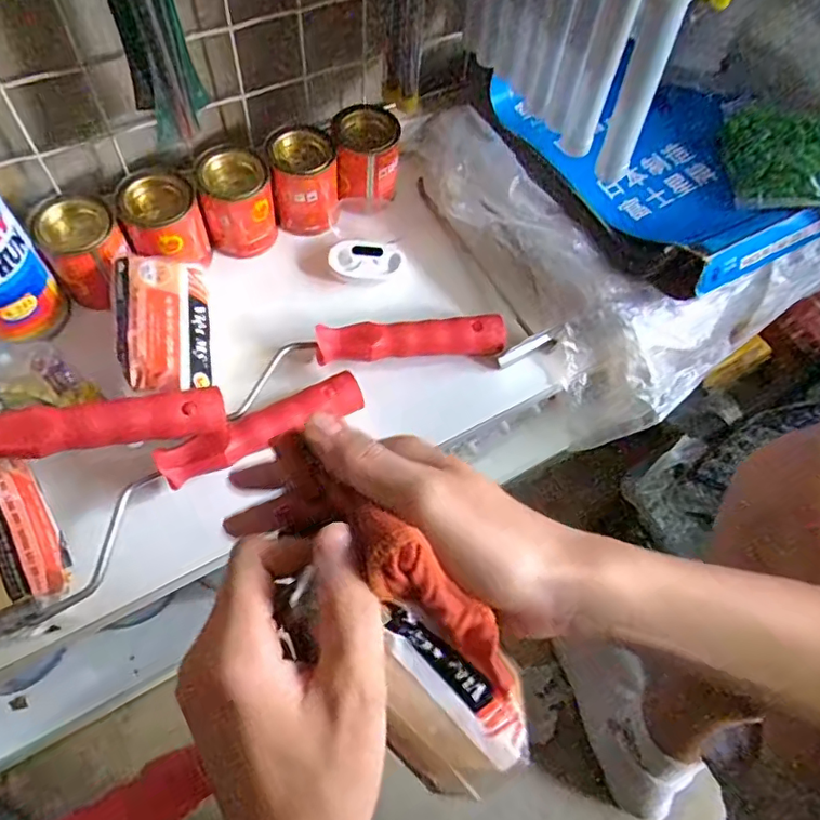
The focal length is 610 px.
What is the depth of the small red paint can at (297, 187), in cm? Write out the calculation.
Edge pixels: (295, 125), (315, 235)
Physical size ≈ 9.0 cm
Apparent size = √((315 - 295)² + (235 - 125)²) = 112 px
Depth = focal length · physical size / apparent size = 610 · 9.0 / 112 = 49.0 cm
